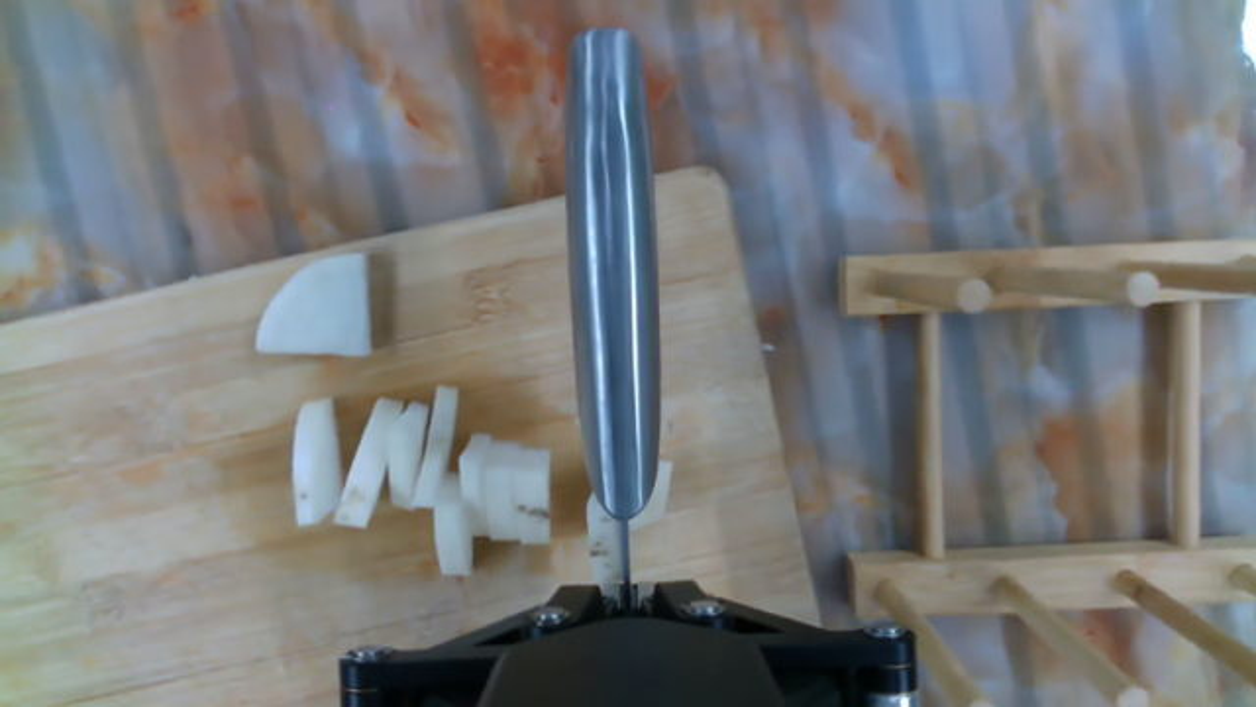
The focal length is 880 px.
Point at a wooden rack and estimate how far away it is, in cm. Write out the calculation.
Pixel: (1031, 582)
Endpoints: (1048, 250), (1048, 645)
Span in pixels = 645 − 250 = 395 px
Physical span ≈ 13.8 cm
Distance from the camera = focal length × physical span / span in pixels = 880 × 13.8 / 395 = 30.7 cm
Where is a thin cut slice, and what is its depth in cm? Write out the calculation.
Pixel: (316, 321)
Endpoints: (269, 305), (367, 305)
Span in pixels = 367 − 269 = 98 px
Physical span ≈ 3.4 cm
Distance from the camera = focal length × physical span / span in pixels = 880 × 3.4 / 98 = 30.5 cm
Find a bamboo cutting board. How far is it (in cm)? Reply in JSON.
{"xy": [181, 601], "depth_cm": 33.0}
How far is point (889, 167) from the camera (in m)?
0.330
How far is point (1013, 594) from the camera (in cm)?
32.0
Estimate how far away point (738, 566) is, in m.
0.328
